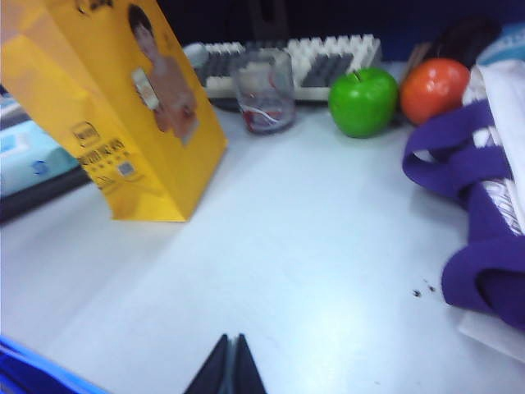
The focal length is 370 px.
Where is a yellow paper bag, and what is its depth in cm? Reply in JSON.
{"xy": [99, 70], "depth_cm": 29.3}
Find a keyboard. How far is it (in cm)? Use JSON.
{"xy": [320, 61], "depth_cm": 54.6}
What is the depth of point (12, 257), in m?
0.391
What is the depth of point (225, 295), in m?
0.305
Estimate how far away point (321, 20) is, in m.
0.620
